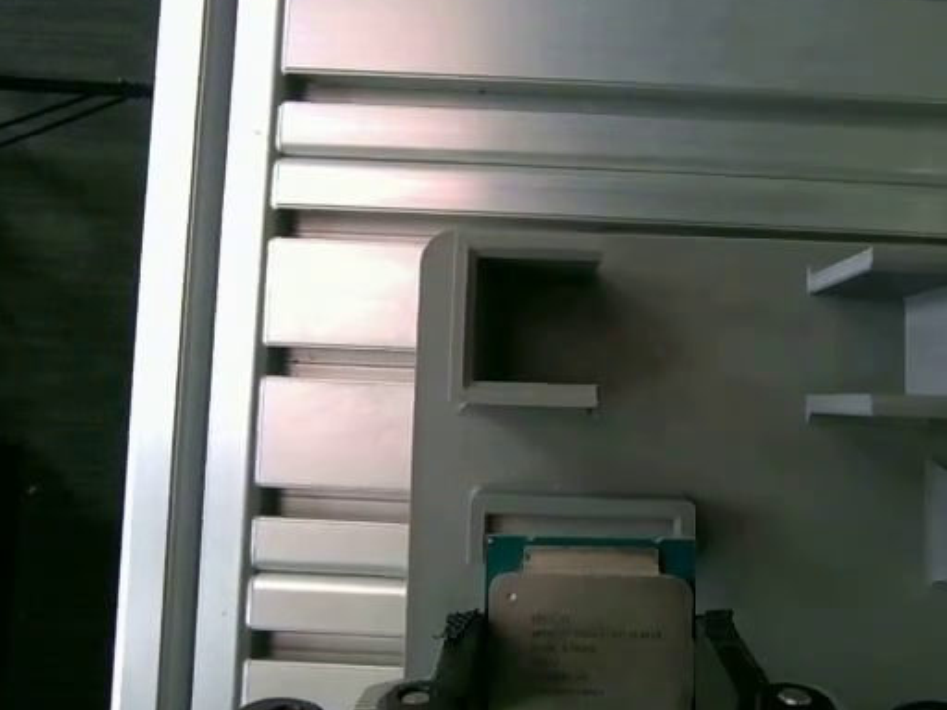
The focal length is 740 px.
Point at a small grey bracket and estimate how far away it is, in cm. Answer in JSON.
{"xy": [513, 281], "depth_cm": 19.8}
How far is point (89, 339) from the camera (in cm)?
105.0
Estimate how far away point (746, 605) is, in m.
0.198
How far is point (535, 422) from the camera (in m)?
0.200
